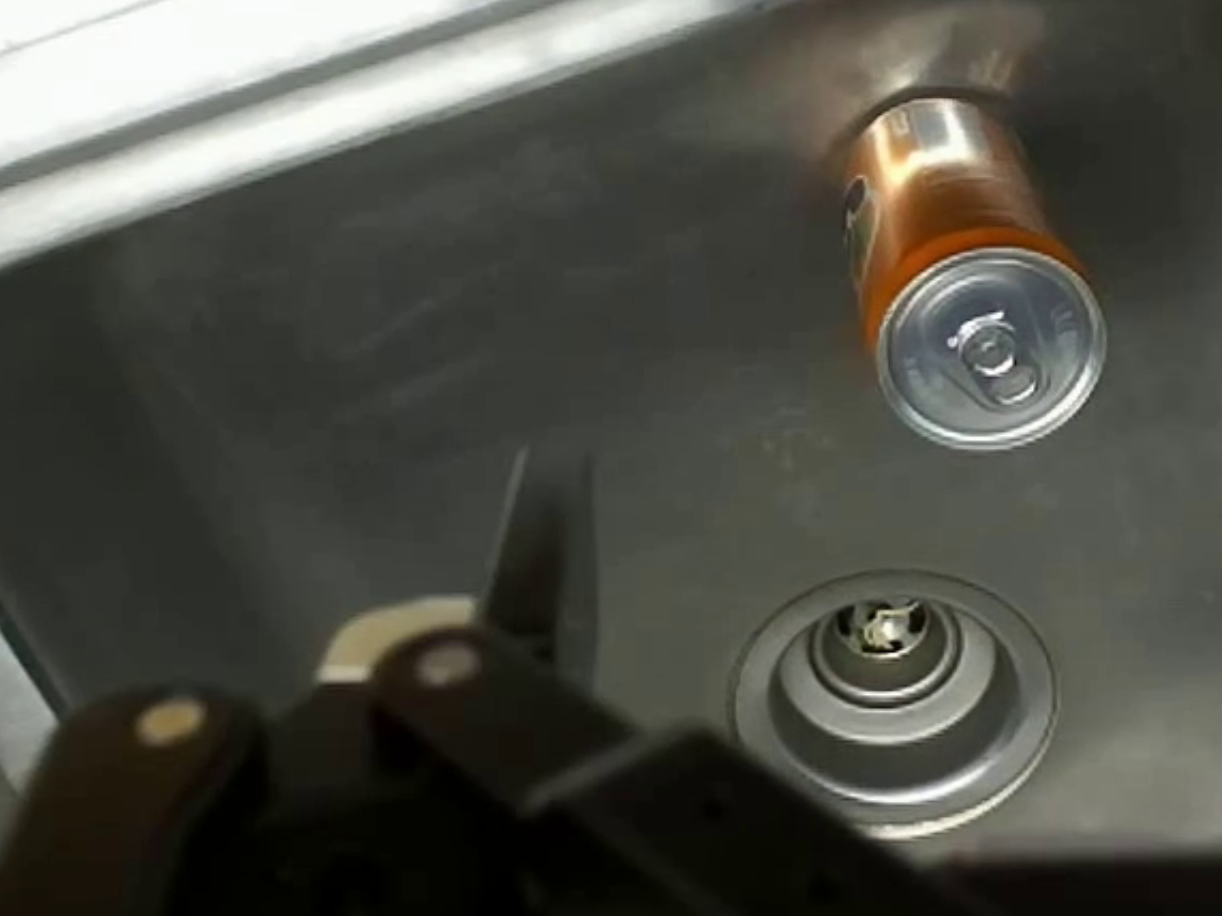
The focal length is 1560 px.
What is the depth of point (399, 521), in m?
0.51
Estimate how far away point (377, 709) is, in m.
0.11
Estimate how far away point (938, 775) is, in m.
0.58
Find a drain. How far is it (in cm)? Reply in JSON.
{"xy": [889, 683], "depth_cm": 58.5}
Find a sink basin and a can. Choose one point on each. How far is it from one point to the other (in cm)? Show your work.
Sink basin: pixel (99, 341), depth ≈ 43.5 cm
Can: pixel (974, 298), depth ≈ 36.0 cm
Offset across the image ≈ 23.2 cm
Depth offset = 43.5 - 36.0 = 7.5 cm
Total distance = √(offset across the image² + depth offset²) = √(23.2² + 7.5²) = 24.4 cm
